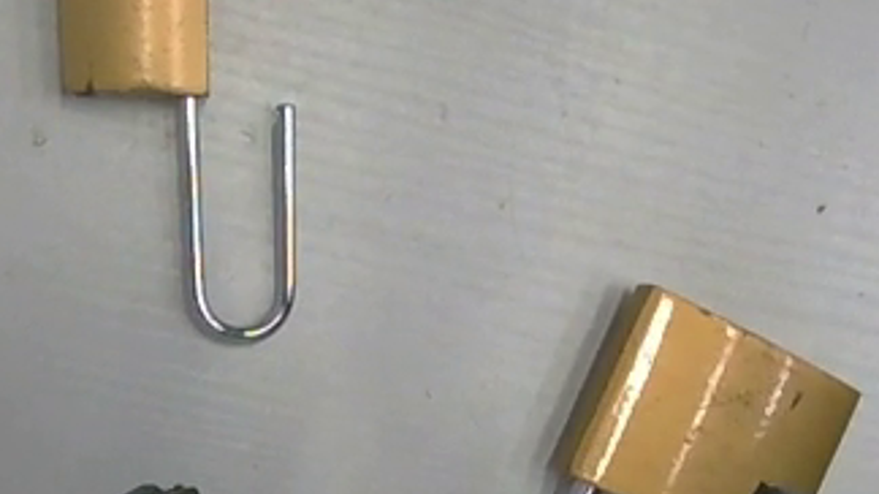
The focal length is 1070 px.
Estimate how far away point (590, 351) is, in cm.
26.5
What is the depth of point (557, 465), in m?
0.27
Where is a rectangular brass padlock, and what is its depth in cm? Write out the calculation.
Pixel: (131, 20)
Opposite edges: (61, 29), (207, 29)
Span in the image = 207 − 61 = 146 px
Physical span ≈ 2.9 cm
Depth = focal length × physical span ÷ span in the image = 1070 × 2.9 ÷ 146 = 21.3 cm
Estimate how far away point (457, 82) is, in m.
0.25
